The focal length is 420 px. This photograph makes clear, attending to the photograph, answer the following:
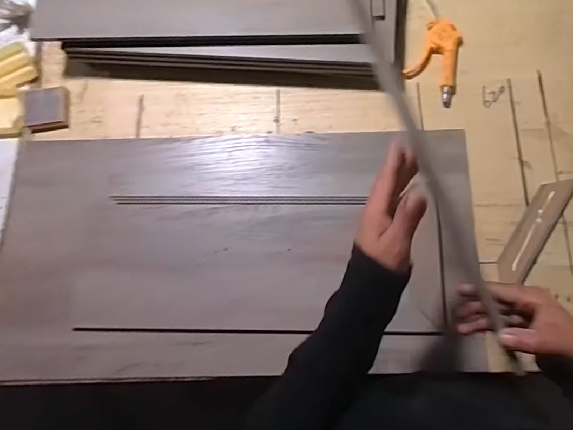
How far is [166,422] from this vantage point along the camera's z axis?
1101 millimetres

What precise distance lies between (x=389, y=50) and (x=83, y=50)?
0.49 metres

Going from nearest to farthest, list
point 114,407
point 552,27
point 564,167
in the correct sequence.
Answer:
point 564,167
point 552,27
point 114,407

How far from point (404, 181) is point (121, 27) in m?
0.54

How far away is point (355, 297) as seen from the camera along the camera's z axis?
0.39 m

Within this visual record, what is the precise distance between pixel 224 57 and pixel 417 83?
333 mm

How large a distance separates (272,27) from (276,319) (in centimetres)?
48.8

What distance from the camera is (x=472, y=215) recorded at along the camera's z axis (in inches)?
23.99

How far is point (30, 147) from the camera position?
0.73 meters

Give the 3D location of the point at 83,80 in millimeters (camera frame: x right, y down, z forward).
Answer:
(-337, -226, 758)

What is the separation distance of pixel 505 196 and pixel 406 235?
1.188 ft

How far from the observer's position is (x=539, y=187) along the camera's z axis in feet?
1.97

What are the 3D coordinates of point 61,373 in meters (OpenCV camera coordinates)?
(-0.308, 0.220, 0.630)

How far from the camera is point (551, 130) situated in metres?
0.62

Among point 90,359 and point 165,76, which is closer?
point 90,359

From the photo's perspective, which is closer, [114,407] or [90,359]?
[90,359]

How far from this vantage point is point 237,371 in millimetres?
581

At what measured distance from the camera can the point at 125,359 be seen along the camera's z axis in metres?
0.61

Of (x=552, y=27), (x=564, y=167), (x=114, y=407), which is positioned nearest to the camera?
(x=564, y=167)

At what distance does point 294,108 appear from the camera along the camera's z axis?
2.296 ft

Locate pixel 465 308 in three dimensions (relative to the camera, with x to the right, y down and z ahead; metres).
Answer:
(0.187, 0.098, 0.416)

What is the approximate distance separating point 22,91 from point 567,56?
0.91 meters

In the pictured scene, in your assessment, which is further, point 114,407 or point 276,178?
point 114,407
